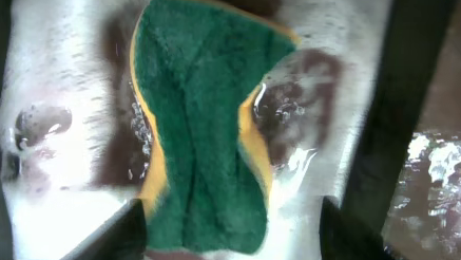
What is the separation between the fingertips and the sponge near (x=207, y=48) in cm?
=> Measured from the fingertips, the sponge is 6.6 cm away.
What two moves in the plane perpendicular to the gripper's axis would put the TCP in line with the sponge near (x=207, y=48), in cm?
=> The sideways and vertical offset from the gripper's axis to the sponge near (x=207, y=48) is 1.0 cm left and 2.9 cm up.
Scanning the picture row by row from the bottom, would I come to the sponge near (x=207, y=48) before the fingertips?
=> No.
